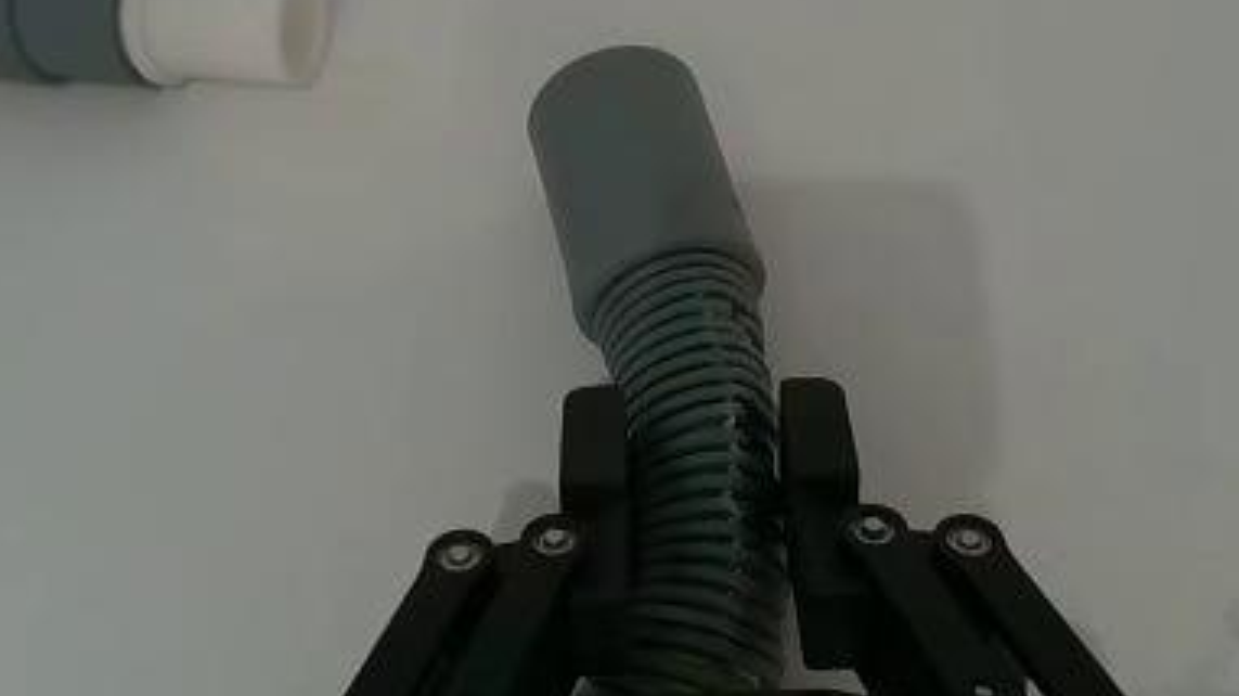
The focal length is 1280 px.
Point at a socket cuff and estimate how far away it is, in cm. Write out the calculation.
Position in the image: (622, 170)
Edges: (548, 201), (719, 150)
Apparent size = √((719 - 548)² + (201 - 150)²) = 178 px
Physical size ≈ 2.5 cm
Depth = focal length × physical size / apparent size = 1280 × 2.5 / 178 = 18.0 cm
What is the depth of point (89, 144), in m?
0.209
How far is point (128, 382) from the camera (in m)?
0.187
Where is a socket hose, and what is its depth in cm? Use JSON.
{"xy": [678, 336], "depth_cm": 16.9}
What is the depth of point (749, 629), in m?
0.154
